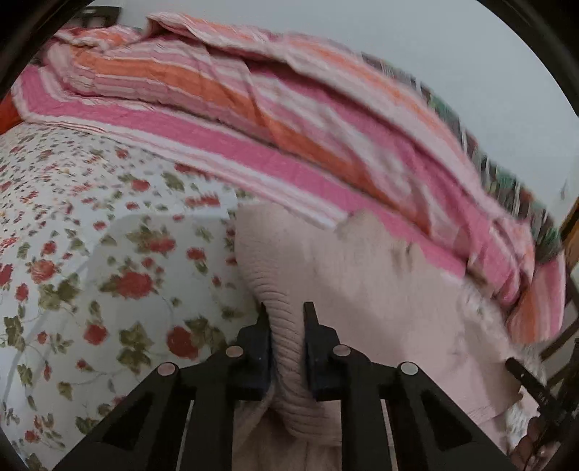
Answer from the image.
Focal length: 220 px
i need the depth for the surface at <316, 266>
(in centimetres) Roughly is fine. Around 19cm.
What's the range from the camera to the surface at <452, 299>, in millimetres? Around 257mm.
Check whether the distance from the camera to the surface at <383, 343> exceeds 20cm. No.
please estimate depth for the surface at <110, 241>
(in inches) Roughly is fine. Around 5in.
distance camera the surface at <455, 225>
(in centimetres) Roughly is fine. Around 30cm.
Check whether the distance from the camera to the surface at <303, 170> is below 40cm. Yes.
